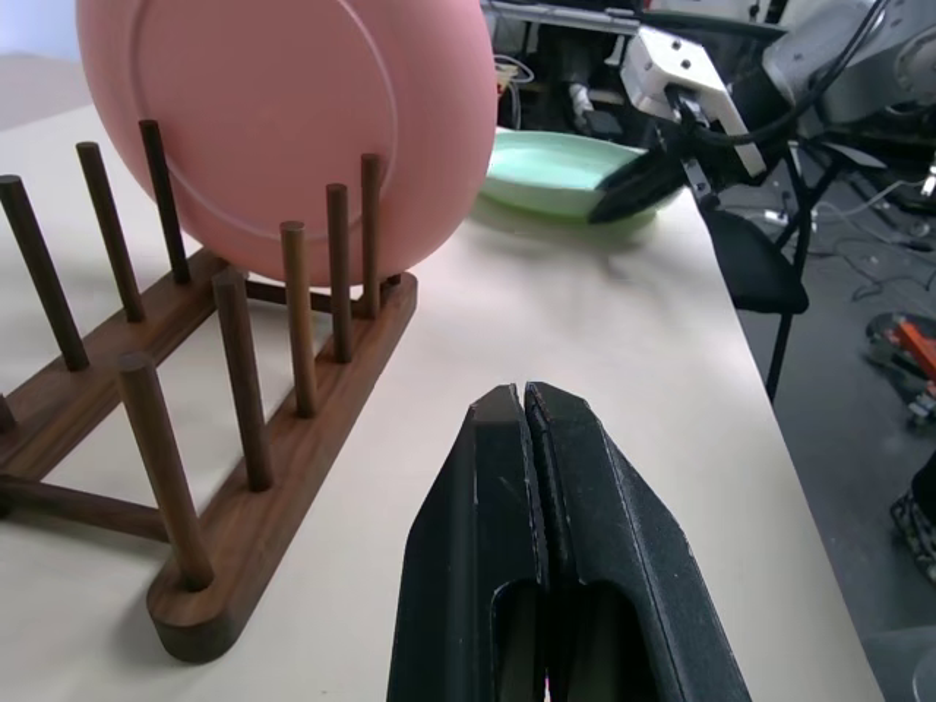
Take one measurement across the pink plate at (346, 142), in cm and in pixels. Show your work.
Actual size ≈ 17.8 cm
Edge pixels: (114, 142), (492, 142)
Apparent size = 492 − 114 = 378 px
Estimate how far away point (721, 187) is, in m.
0.38
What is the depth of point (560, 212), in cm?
43.7
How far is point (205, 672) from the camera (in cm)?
16.2
